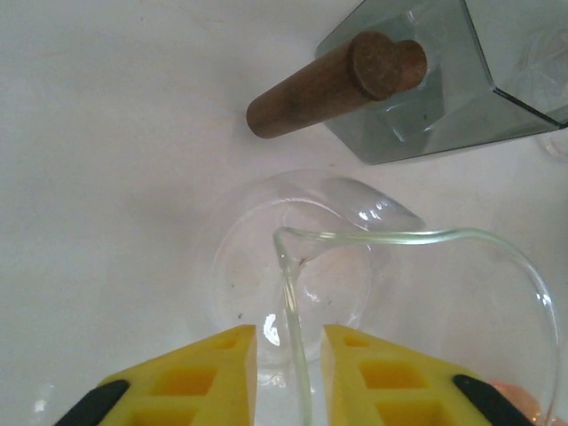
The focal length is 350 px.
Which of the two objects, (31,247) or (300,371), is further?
(300,371)

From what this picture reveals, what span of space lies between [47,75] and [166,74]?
1.91 inches

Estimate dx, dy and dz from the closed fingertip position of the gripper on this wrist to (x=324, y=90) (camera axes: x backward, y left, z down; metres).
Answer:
(-0.010, -0.010, -0.071)

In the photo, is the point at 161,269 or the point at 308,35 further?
the point at 308,35

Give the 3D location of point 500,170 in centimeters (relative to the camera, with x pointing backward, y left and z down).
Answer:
(-23.2, -14.5, -2.8)

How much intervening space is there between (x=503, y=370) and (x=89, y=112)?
29.4 centimetres

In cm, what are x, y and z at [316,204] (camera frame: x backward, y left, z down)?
(-18.8, -1.7, -0.4)

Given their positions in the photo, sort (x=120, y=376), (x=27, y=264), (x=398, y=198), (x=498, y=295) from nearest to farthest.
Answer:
(x=120, y=376), (x=27, y=264), (x=398, y=198), (x=498, y=295)

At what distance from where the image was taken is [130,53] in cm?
15.7

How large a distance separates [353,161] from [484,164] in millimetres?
98

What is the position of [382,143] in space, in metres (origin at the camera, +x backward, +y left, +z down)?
(-0.172, -0.049, -0.034)

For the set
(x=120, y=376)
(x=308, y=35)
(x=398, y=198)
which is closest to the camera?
(x=120, y=376)

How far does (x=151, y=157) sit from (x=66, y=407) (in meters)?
0.12

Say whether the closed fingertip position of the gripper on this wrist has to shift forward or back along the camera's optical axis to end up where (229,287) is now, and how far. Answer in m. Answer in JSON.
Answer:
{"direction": "forward", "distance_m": 0.080}

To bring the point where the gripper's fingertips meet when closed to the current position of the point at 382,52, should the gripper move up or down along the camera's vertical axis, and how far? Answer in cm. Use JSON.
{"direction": "up", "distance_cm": 7.8}

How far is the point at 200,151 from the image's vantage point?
168 millimetres

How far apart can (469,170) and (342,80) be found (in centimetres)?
16.4

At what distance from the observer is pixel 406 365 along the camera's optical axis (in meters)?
0.07

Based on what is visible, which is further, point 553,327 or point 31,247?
point 553,327

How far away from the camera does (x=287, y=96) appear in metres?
0.12

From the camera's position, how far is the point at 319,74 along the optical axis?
103mm

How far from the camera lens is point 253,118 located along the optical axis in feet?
0.51

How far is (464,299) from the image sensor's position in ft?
0.74

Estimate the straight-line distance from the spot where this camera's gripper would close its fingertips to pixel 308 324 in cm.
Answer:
9.9

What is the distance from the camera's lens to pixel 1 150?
14.2 cm

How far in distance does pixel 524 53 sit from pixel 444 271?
0.16m

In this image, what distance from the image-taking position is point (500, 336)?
0.772 ft
